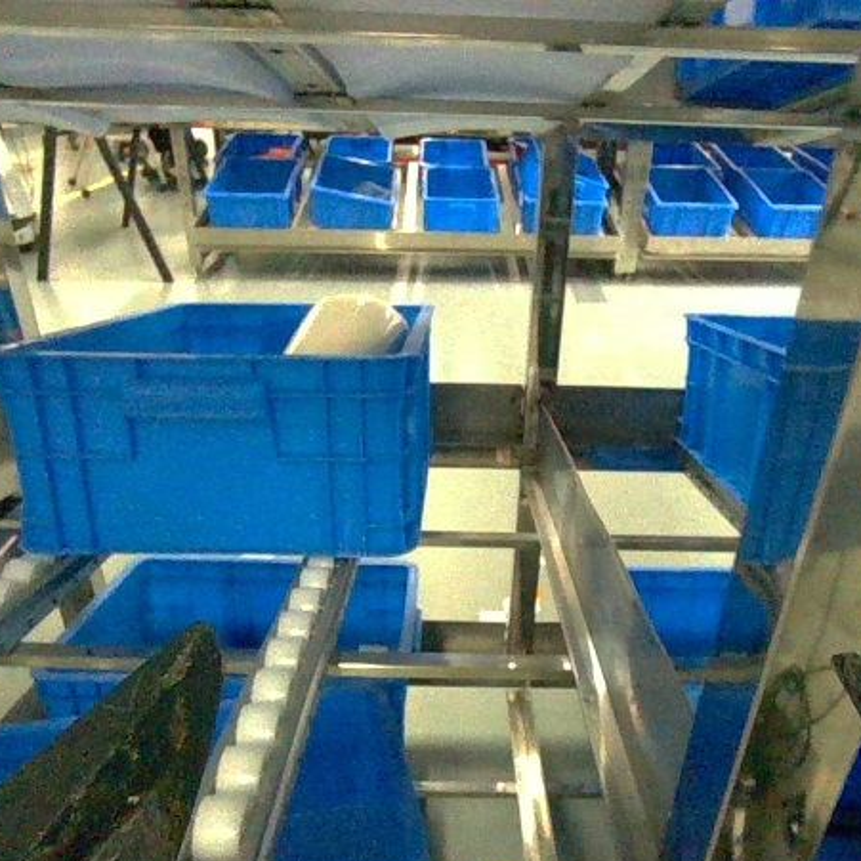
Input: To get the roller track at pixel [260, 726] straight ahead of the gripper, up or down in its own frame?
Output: down
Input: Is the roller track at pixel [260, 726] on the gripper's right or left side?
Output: left
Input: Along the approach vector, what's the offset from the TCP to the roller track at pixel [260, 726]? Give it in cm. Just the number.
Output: 22.2
